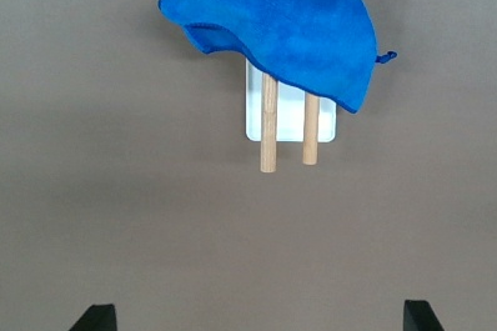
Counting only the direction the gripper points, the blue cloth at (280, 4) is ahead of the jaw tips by 10.1 inches.
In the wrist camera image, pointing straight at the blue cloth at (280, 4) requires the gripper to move up.
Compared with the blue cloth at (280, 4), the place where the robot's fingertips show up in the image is lower.
